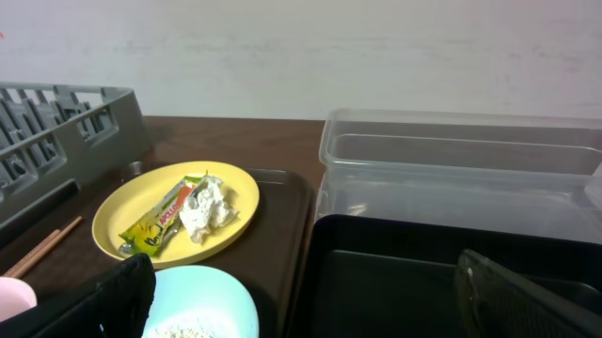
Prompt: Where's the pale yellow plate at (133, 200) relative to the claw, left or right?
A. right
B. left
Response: B

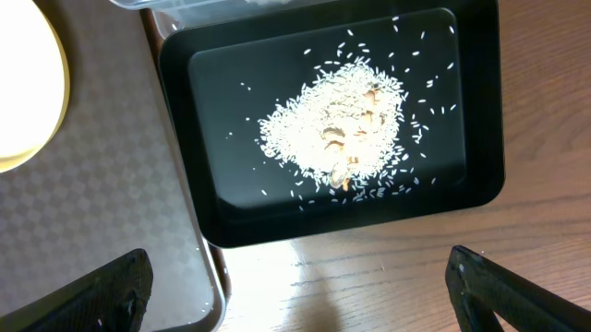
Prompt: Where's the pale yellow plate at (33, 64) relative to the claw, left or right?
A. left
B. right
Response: A

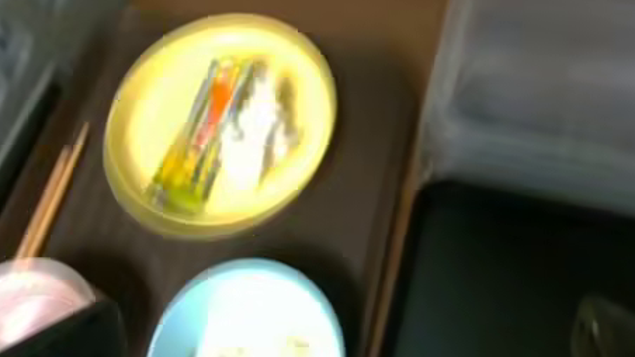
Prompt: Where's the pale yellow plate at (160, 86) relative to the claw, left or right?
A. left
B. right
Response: A

